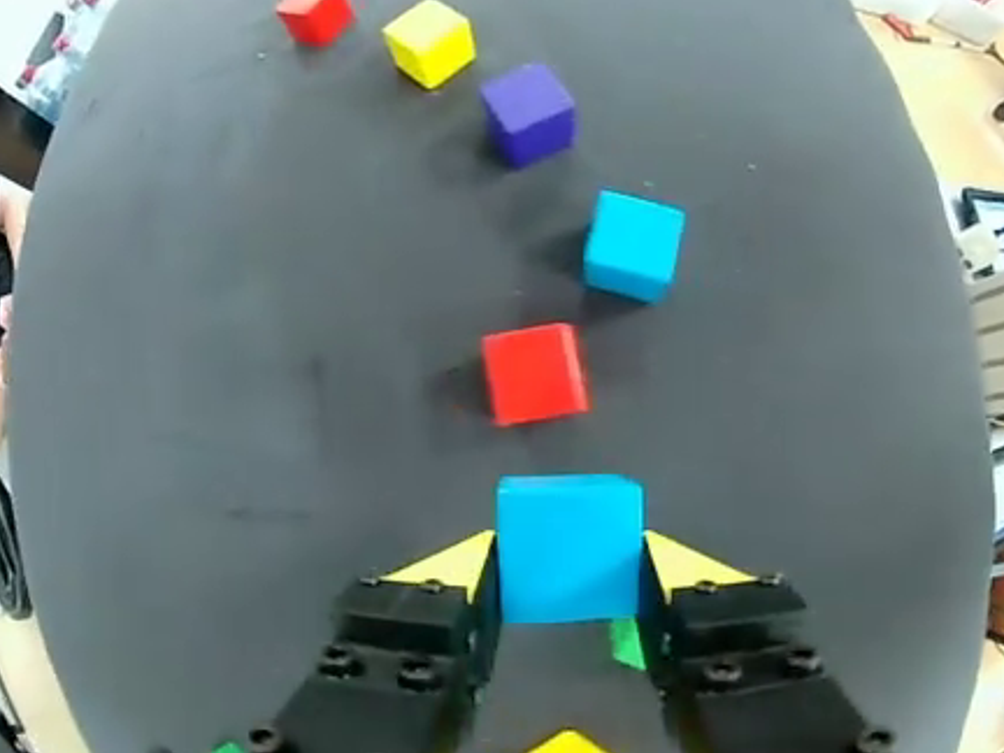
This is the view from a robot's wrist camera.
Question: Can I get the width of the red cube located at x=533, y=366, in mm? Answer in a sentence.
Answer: Measured across, the red cube located at x=533, y=366 comes to 32 mm.

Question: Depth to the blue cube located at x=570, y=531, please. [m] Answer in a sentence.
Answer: Looking through the camera, the blue cube located at x=570, y=531 is about 0.099 m away.

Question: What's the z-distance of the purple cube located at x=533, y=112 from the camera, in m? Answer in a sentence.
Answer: From where the picture was taken, the purple cube located at x=533, y=112 is about 0.179 m away.

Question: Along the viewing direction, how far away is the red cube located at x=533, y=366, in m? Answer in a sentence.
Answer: The red cube located at x=533, y=366 has a depth from the camera of 0.165 m.

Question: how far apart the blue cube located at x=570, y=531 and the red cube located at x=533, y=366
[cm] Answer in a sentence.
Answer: The blue cube located at x=570, y=531 and the red cube located at x=533, y=366 sit about 7.5 cm from each other.

